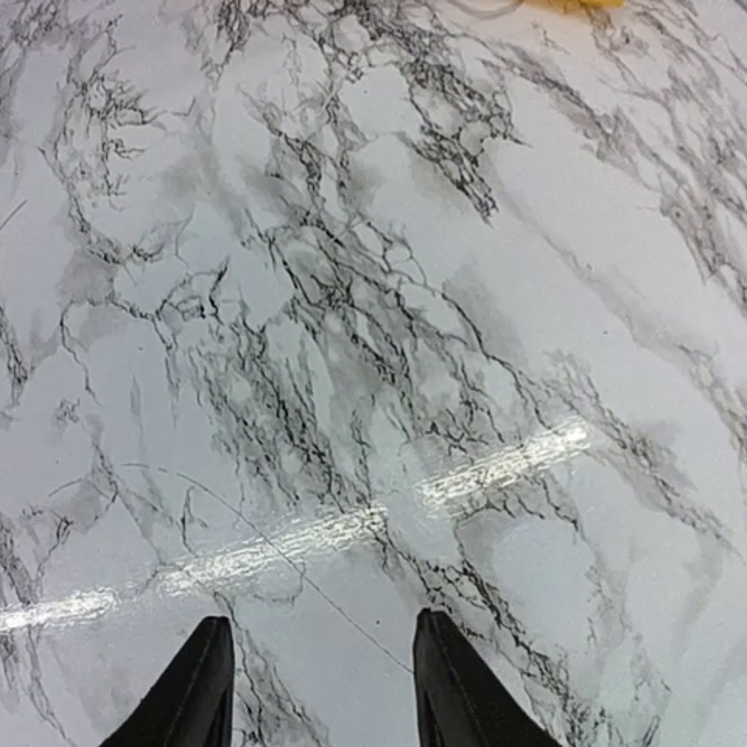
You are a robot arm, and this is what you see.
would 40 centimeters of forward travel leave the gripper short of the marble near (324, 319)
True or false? False
